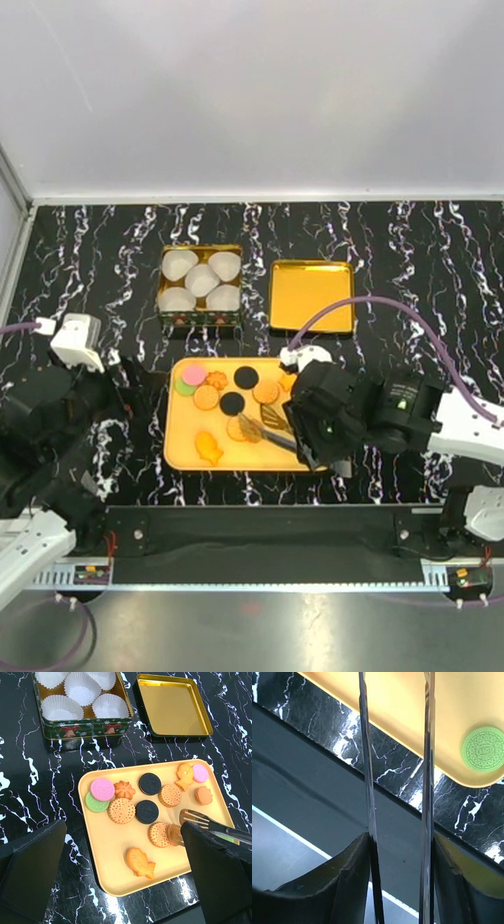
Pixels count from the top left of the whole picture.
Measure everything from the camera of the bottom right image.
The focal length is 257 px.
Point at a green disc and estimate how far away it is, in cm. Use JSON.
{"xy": [486, 748], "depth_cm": 24.4}
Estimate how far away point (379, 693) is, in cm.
25.2
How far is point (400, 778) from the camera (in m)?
0.285
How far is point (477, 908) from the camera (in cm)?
6.0
